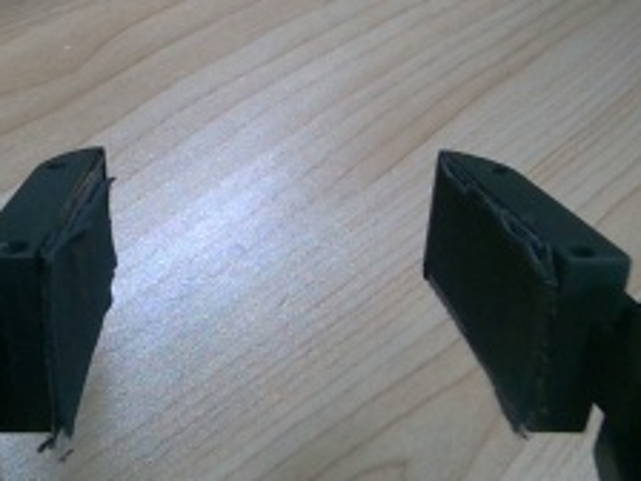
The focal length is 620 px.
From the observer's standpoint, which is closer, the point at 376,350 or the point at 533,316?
the point at 533,316

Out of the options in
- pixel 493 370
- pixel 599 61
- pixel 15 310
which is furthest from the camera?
pixel 599 61

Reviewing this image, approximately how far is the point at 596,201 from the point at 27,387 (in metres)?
0.16

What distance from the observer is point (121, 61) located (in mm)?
158

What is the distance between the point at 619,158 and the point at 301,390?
0.13 meters

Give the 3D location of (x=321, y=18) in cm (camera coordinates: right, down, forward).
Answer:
(0.0, -6.8, 18.9)

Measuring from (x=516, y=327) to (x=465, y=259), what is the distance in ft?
0.05

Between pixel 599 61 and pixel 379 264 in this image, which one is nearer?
pixel 379 264

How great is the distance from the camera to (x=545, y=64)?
21.0 centimetres

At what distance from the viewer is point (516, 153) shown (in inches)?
7.39

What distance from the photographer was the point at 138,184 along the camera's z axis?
5.70 inches

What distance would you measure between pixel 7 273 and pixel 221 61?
113mm

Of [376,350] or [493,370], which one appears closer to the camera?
[493,370]

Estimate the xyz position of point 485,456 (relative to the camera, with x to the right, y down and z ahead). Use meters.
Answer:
(0.035, 0.047, 0.143)

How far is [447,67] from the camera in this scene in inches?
7.70

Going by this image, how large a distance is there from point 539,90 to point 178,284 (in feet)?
0.43

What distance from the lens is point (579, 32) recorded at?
0.731 ft

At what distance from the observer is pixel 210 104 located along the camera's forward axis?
0.16 m

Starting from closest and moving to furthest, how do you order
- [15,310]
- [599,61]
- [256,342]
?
[15,310] < [256,342] < [599,61]

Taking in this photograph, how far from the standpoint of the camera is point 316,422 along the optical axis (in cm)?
13.4

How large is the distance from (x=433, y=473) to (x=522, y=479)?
21 mm

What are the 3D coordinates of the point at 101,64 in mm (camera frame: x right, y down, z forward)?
(-58, -47, 156)

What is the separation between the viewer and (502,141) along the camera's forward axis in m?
0.19
